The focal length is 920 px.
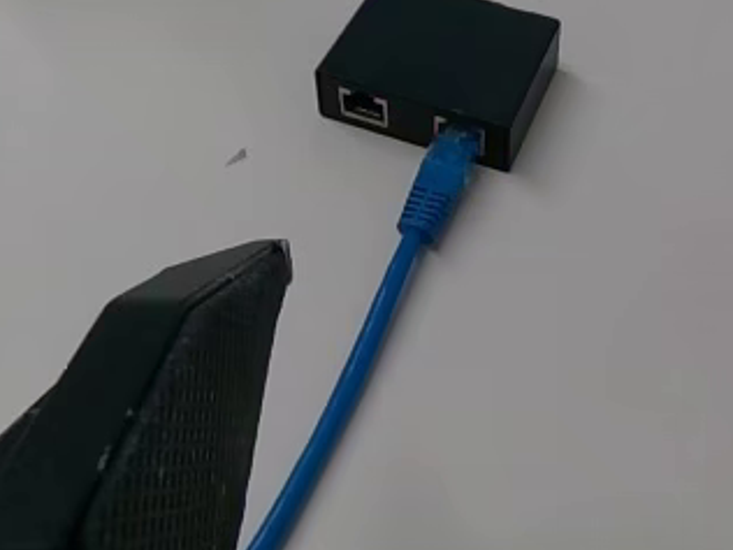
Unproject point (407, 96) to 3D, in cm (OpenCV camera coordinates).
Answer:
(1.0, -4.5, 22.8)

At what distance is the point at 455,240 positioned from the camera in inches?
8.84

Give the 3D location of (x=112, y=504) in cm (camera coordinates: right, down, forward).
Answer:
(-1.7, 1.5, 6.6)

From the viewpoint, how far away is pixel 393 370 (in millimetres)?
202

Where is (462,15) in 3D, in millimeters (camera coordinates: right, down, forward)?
(26, -71, 243)

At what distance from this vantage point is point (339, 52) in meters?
0.24

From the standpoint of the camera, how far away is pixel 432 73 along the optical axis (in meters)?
0.23

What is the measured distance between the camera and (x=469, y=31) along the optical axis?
0.24 meters

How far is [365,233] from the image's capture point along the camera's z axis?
227mm

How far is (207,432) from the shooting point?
0.269ft

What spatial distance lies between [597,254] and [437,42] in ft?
0.23

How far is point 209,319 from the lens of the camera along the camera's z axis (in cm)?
8.3

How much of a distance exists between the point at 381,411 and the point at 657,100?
0.12 meters

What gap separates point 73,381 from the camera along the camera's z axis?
0.242 feet
